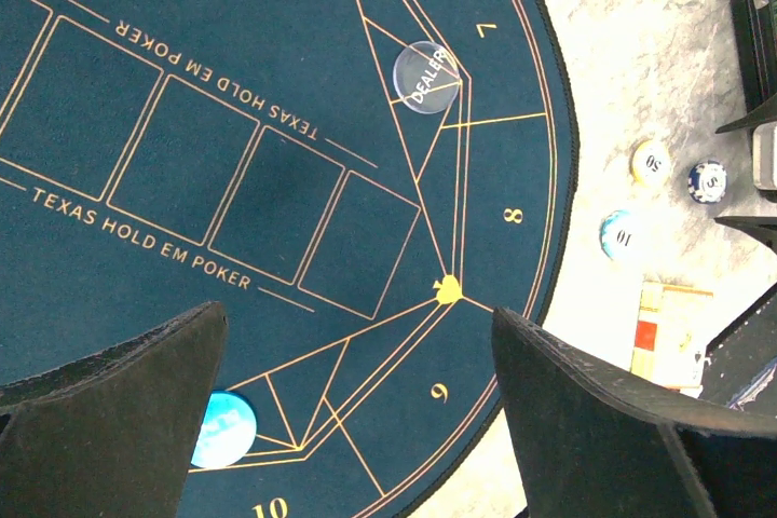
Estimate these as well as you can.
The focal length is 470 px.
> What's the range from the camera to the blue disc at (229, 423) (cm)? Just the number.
30.2
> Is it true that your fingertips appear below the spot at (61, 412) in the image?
no
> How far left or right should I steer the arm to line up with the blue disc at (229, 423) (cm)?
8.9 left
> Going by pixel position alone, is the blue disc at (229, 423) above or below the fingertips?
below
